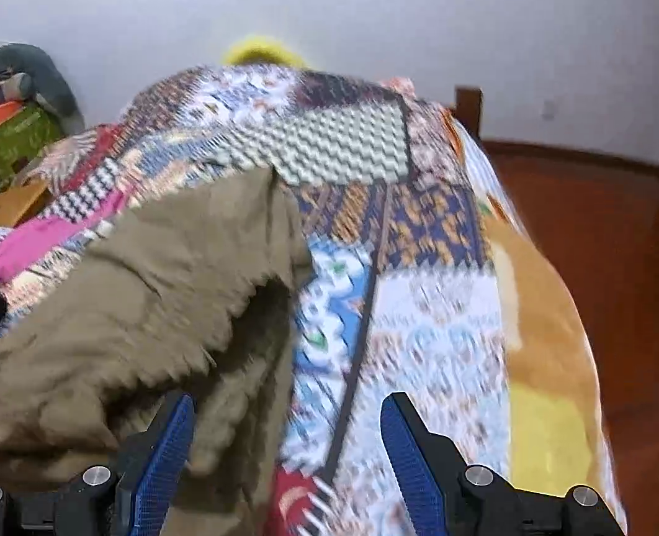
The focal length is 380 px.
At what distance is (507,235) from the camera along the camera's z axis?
0.329 meters

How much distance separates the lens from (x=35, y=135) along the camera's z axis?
127.2cm

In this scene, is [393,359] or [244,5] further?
[244,5]

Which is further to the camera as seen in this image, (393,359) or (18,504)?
(393,359)

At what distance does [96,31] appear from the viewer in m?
1.197

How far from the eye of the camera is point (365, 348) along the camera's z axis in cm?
26.4

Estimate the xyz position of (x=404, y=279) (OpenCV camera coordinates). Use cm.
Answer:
(6.1, 0.8, 30.6)

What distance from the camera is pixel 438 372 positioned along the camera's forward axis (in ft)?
0.779

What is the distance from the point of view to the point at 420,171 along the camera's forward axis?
0.421 meters

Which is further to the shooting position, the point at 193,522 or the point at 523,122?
the point at 523,122

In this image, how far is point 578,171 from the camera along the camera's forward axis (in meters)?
1.560

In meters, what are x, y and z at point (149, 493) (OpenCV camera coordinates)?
(-0.038, 0.048, 0.065)

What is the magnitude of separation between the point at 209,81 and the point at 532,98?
1431mm

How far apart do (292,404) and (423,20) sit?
1.532 meters

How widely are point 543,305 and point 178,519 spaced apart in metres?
0.305

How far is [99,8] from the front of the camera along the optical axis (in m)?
1.126

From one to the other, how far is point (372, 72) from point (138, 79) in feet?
3.258
